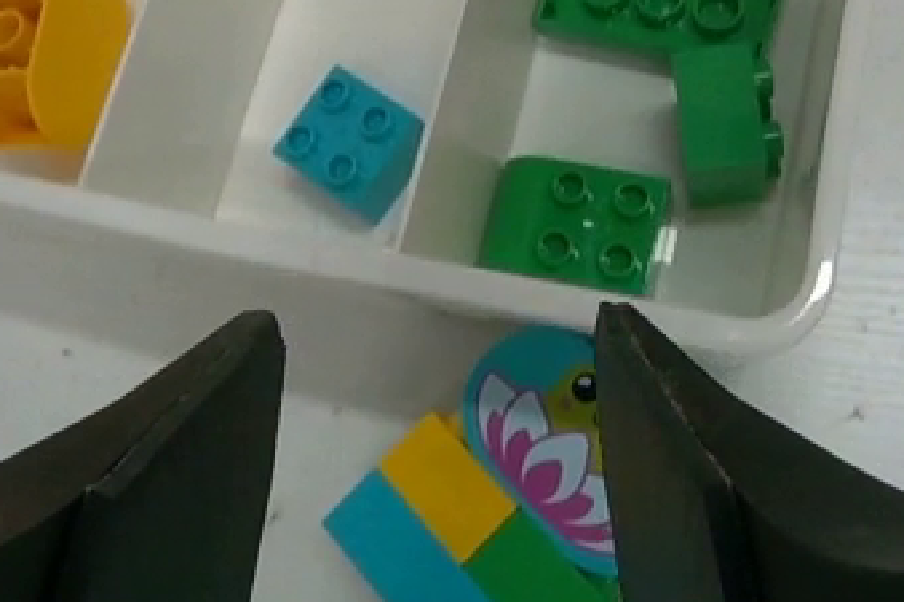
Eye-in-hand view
Looking at this photo, what's the depth of the yellow lego at (44, 33)? In inches, please. No need to be exact.

12 inches

Let me know whether the yellow brick at (429, 466) exceeds 1.4 inches in width.

no

How far off is the yellow brick at (429, 466) from whoever took this picture? In inches, please. No need to be exact.

10 inches

